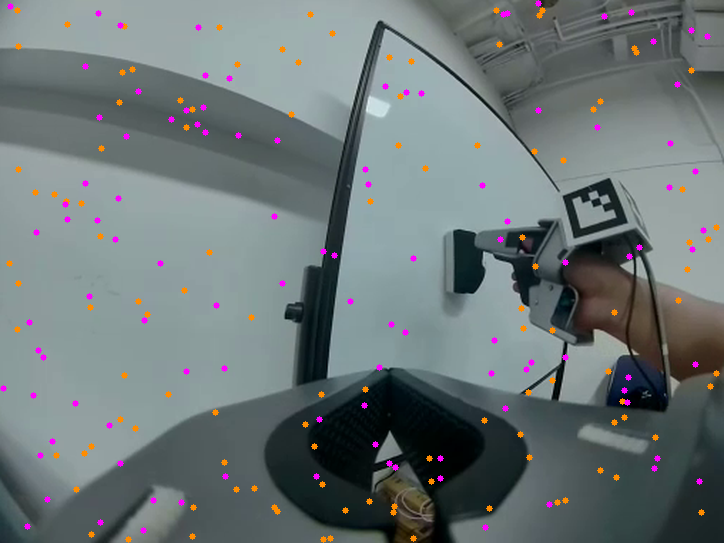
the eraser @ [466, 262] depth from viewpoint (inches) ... 14
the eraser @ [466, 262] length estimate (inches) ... 4
